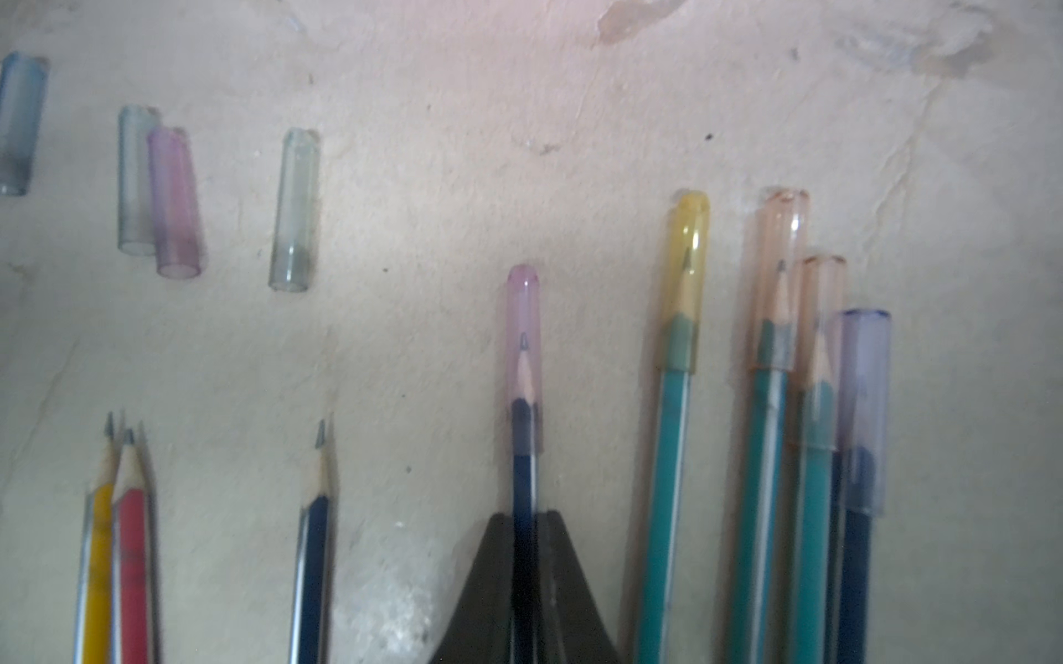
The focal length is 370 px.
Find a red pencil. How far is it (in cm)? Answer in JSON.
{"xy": [130, 540], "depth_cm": 10.3}
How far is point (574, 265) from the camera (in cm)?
11.2
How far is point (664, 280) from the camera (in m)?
0.110
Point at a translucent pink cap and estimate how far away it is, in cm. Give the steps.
Pixel: (175, 208)
Edges: (168, 128), (181, 278)
Size in the image = sqrt((181 - 168)**2 + (278 - 128)**2) = 151 px
True size ~ 5.2 cm
Depth = focal length * true size / size in the image = 370 * 5.2 / 151 = 12.7 cm
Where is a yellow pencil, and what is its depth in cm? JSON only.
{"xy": [94, 579], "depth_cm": 10.0}
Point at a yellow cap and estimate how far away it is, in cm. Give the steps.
Pixel: (684, 278)
Edges: (675, 369), (692, 191)
Size in the image = sqrt((692 - 675)**2 + (369 - 191)**2) = 179 px
True size ~ 5.1 cm
Depth = focal length * true size / size in the image = 370 * 5.1 / 179 = 10.5 cm
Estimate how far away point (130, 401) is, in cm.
11.4
